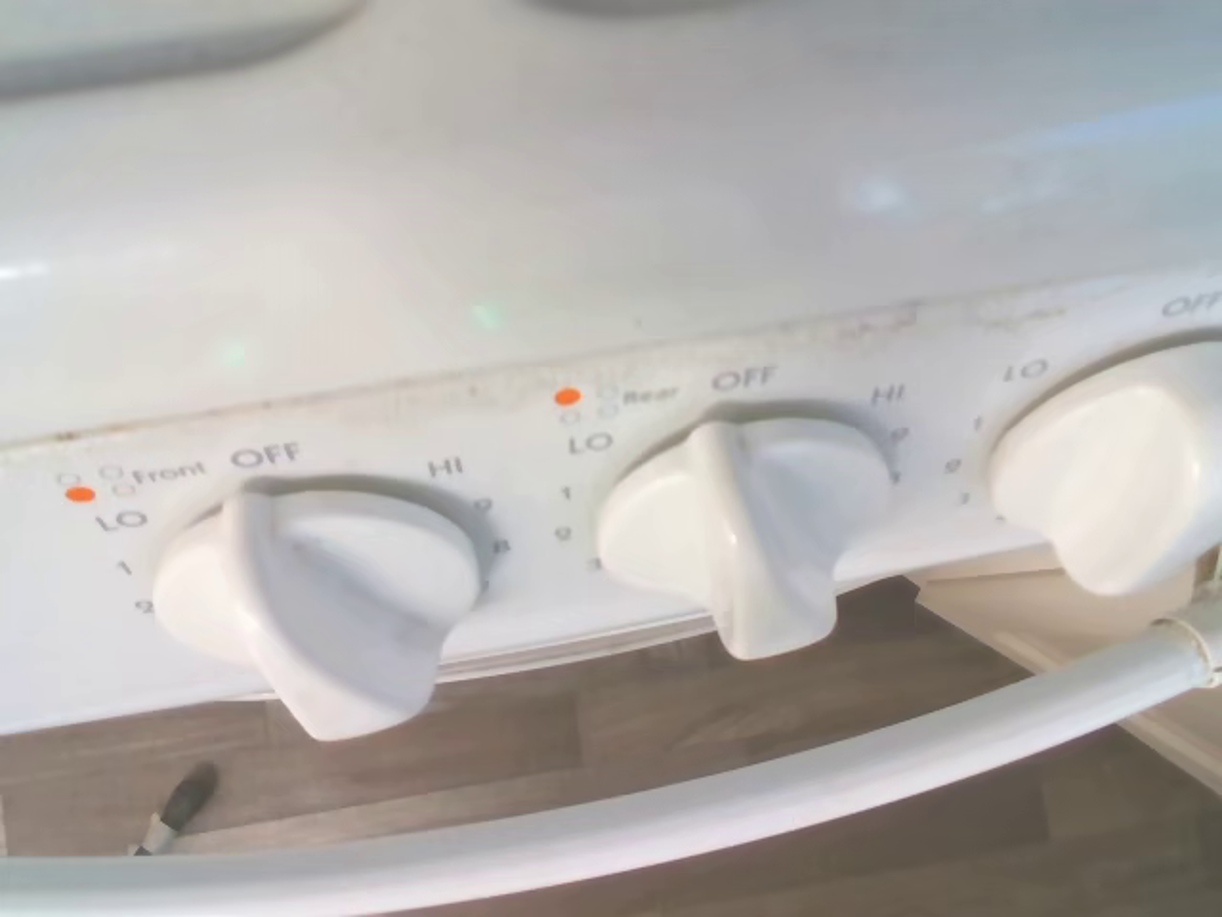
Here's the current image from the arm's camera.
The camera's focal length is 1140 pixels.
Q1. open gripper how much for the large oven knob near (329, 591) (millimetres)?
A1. 30 mm

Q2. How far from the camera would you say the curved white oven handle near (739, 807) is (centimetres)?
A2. 27.4 cm

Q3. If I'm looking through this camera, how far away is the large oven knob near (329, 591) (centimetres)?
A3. 17.1 cm

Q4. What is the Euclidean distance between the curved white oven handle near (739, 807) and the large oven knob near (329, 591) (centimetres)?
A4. 14.0 cm

